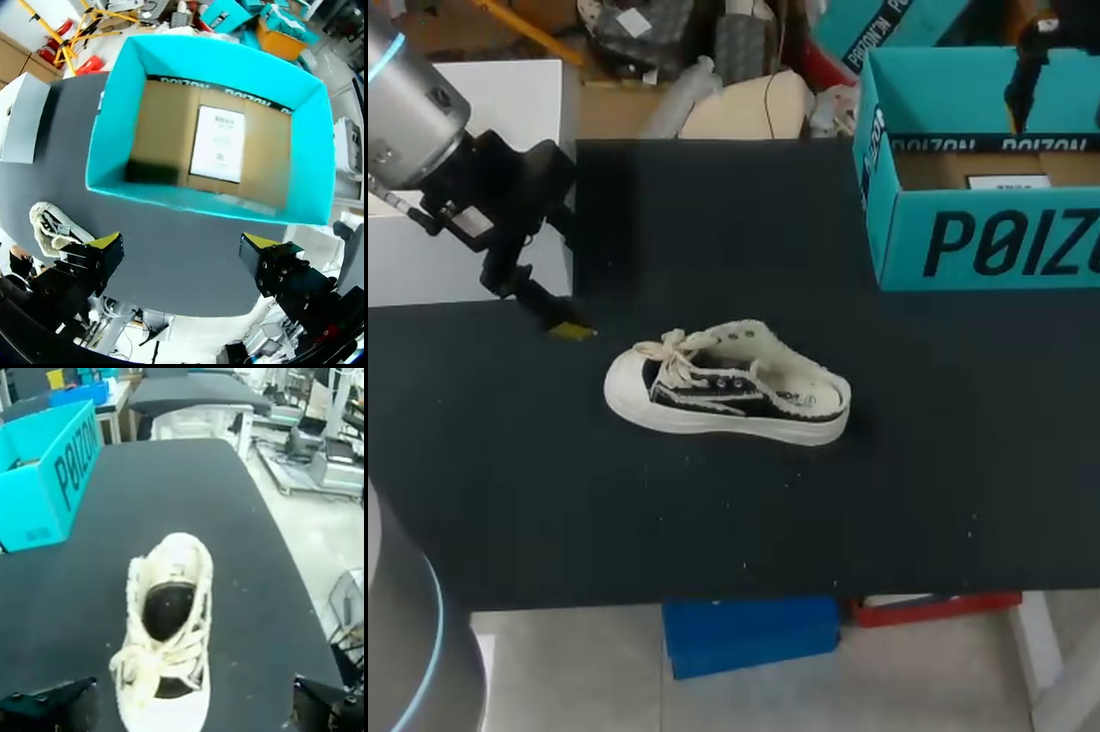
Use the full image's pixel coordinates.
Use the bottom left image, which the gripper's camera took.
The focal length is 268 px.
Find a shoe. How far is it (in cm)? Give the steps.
Position in the image: (162, 646)
Opposite edges: (124, 640), (208, 642)
Apparent span = √((208 - 124)² + (642 - 640)²) = 84 px
Real span ≈ 7.7 cm
Distance from the camera = focal length · real span / apparent span = 268 · 7.7 / 84 = 24.6 cm
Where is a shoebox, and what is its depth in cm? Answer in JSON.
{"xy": [17, 487], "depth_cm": 30.5}
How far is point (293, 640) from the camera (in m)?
0.332
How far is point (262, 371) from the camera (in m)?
2.888
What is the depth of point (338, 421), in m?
1.642
